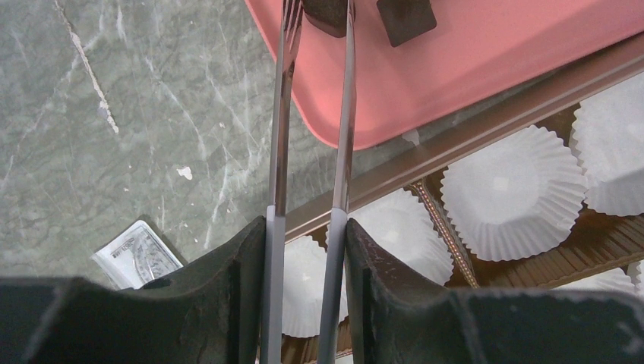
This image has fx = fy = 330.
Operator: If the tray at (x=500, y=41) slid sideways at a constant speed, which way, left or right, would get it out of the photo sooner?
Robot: Right.
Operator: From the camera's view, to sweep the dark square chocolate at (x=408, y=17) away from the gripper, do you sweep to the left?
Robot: No.
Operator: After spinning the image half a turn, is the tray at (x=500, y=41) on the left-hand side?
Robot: Yes.
